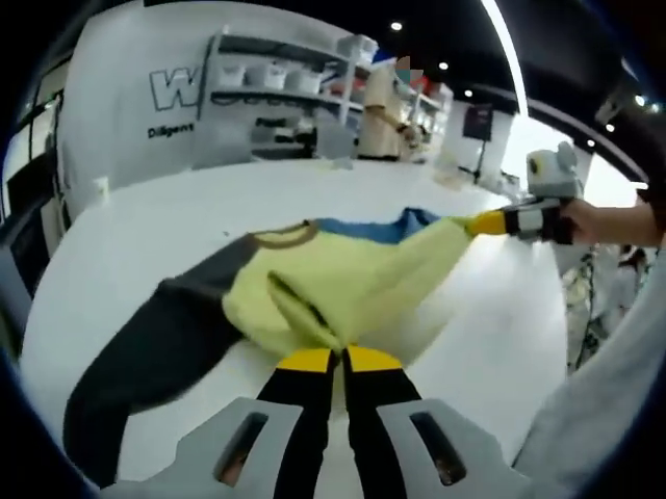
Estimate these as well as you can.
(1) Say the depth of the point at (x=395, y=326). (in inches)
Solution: About 9.8 inches
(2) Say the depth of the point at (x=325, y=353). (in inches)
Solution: About 4.1 inches
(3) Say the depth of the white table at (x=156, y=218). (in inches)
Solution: About 14.7 inches
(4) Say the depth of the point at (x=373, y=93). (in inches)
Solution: About 46.7 inches
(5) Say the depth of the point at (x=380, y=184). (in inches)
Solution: About 32.5 inches
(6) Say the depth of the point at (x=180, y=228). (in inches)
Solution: About 14.1 inches
